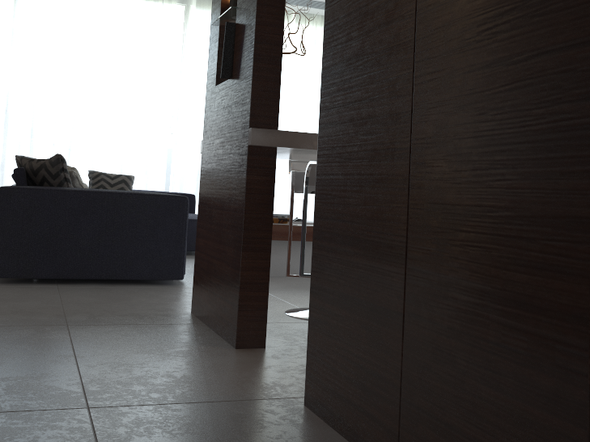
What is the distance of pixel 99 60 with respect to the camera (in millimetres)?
7070

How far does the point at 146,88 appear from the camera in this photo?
723 cm

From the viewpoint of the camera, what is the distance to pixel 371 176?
1.58 m

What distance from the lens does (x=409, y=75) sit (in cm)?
142

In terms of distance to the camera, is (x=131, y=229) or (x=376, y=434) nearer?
(x=376, y=434)

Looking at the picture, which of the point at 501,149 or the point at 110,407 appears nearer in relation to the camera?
the point at 501,149

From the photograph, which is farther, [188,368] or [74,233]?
[74,233]

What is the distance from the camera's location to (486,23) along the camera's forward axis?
46.5 inches

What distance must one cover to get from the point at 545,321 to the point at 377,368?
0.54 m

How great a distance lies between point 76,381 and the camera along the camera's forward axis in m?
2.00

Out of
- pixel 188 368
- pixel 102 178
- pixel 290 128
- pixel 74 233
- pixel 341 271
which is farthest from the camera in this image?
pixel 290 128

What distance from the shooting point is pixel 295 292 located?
4.06 meters

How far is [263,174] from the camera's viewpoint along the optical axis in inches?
99.2

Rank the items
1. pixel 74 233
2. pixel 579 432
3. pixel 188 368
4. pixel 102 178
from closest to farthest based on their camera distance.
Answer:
pixel 579 432
pixel 188 368
pixel 74 233
pixel 102 178

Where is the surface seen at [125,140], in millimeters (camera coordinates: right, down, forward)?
(-1703, -810, 7130)

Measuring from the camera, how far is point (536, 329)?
106cm

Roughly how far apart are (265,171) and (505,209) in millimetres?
1467

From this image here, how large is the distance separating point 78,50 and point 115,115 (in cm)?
73

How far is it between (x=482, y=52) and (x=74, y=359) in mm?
1607

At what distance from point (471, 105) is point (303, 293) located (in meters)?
2.87

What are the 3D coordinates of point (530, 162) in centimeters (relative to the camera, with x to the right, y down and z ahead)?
(35, -9, 107)

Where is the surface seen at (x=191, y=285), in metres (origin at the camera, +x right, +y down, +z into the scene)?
(-0.58, 0.36, 4.10)

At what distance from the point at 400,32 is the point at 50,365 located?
4.65 ft
